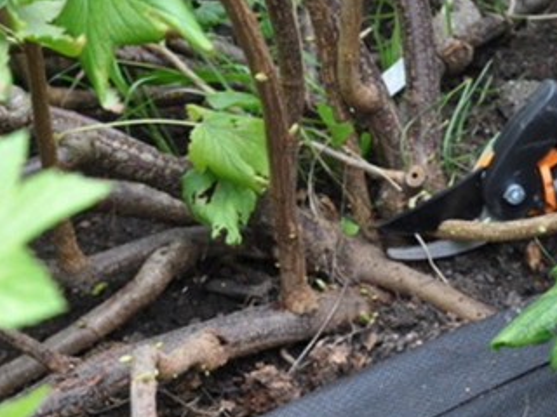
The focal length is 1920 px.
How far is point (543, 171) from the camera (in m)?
1.06
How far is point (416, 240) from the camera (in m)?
1.07
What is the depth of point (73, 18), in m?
0.77
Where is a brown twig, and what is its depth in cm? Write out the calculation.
Pixel: (49, 155)
Opposite edges: (28, 42), (72, 273)
Size in pixels = √((72 − 28)² + (273 − 42)²) = 235 px
Real size ≈ 11.1 cm
Distance = focal length × real size ÷ size in pixels = 1920 × 11.1 ÷ 235 = 90.7 cm
